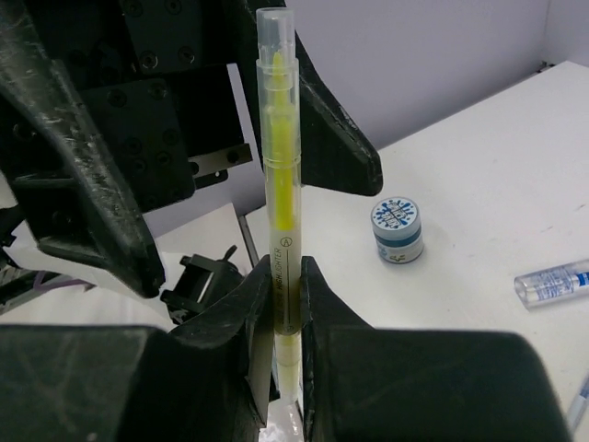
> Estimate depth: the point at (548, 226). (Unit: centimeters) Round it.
47 cm
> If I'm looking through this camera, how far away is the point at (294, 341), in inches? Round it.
5 in
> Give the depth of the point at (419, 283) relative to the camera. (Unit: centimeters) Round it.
47 cm
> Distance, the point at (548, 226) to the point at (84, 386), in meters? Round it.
0.56 m
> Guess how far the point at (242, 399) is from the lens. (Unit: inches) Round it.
3 in
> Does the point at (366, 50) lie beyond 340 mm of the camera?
yes
